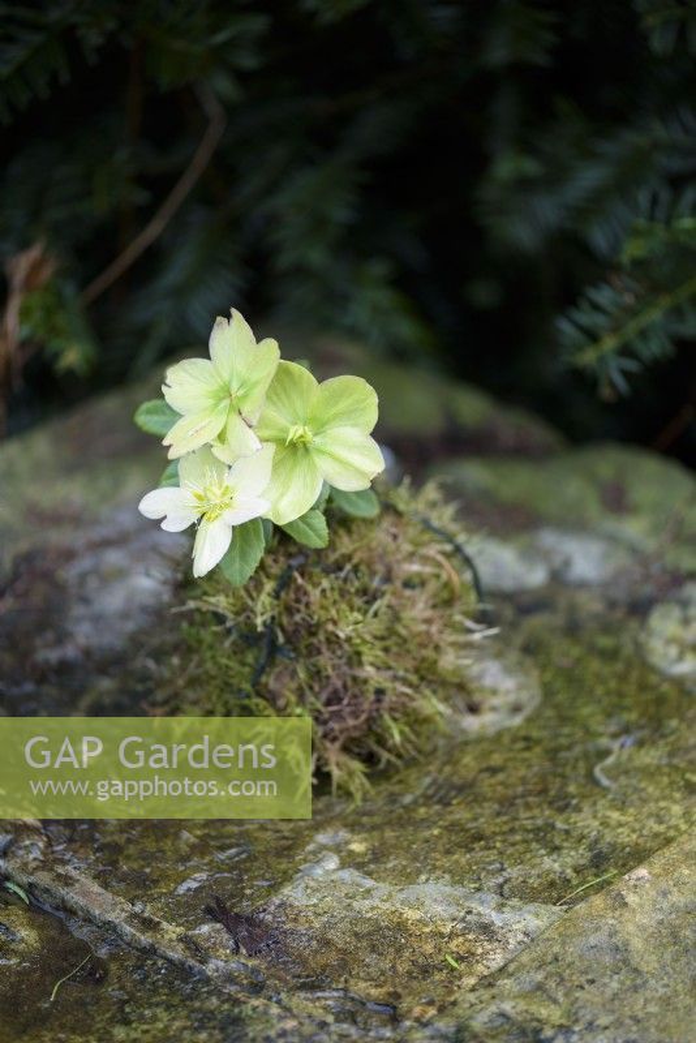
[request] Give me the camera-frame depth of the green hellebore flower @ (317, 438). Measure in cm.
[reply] 73.5
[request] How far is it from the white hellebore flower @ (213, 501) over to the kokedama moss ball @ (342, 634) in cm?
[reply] 10.2
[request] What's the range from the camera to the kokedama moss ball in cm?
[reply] 78.1
